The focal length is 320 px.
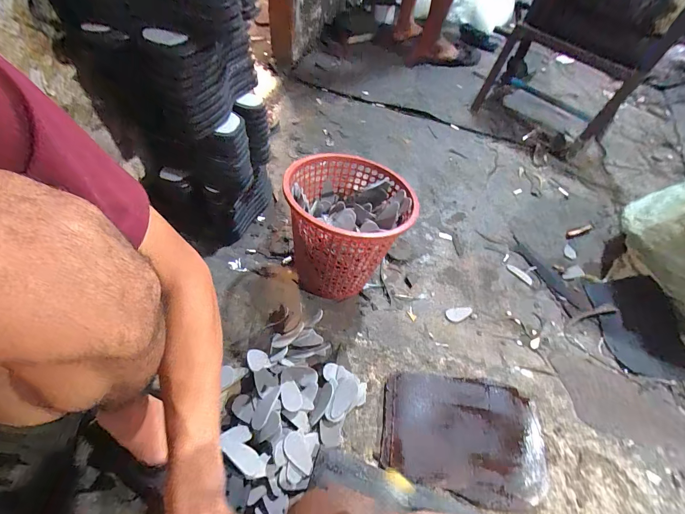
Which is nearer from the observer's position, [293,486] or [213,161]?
[293,486]

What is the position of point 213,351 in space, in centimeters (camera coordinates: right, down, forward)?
(-14.7, 10.7, 36.0)

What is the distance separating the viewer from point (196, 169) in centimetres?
65.7

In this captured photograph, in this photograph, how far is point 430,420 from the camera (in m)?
0.56

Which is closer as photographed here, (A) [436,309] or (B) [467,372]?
(B) [467,372]

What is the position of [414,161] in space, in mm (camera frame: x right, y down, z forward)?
(232, -311, 1027)

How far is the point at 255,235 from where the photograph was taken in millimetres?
828

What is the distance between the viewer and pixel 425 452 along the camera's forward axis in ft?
1.74

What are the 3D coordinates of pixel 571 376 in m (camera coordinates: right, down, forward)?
(0.479, 0.251, 0.662)

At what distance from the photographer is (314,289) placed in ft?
2.31

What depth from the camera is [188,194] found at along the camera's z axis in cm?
70.9

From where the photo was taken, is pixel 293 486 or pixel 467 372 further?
pixel 467 372

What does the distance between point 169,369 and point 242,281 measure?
1.219ft

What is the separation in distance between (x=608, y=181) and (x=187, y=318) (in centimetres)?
135.9

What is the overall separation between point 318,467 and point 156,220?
44.6 centimetres

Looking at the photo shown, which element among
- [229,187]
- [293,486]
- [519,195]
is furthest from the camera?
[519,195]

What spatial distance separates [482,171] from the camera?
1.05 m

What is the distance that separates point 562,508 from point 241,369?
1.910 feet

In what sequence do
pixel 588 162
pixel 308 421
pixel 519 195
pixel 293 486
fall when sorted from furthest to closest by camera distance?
1. pixel 588 162
2. pixel 519 195
3. pixel 308 421
4. pixel 293 486

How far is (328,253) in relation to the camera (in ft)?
1.94

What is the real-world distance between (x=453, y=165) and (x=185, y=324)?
96.5 cm

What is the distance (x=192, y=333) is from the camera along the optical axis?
347 mm

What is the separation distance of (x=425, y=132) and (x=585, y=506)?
1038mm
